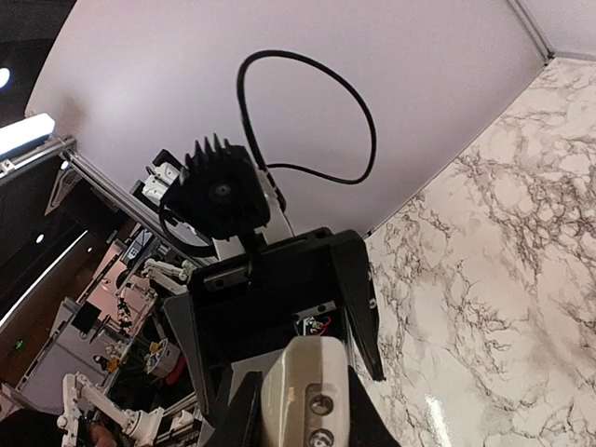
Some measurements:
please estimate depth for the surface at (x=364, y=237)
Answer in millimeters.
Approximately 749 millimeters.

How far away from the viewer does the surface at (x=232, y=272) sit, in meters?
The surface at (x=232, y=272) sits about 0.198 meters away.

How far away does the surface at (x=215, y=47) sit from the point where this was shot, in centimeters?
I'd say 59.9 centimeters.

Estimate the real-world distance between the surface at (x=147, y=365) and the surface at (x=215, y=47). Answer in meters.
approx 2.426 meters

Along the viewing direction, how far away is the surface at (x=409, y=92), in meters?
It's roughly 0.628 meters from the lens.

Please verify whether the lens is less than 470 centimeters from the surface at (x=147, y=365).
Yep.

